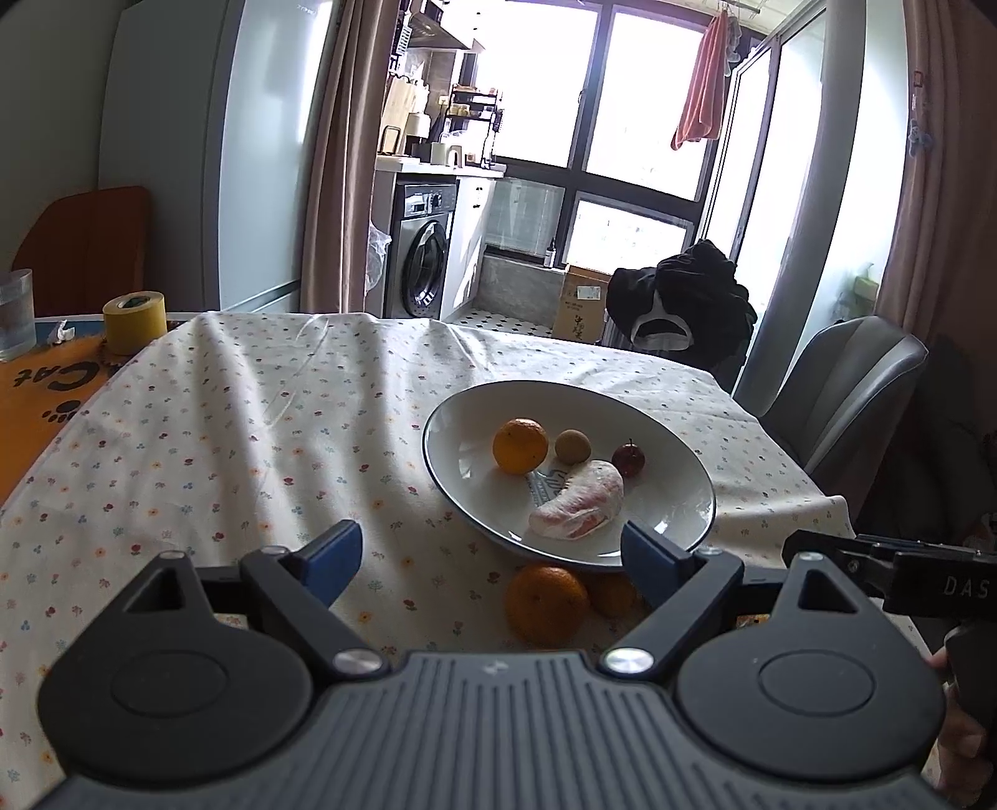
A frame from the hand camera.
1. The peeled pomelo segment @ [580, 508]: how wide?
roughly 0.04 m
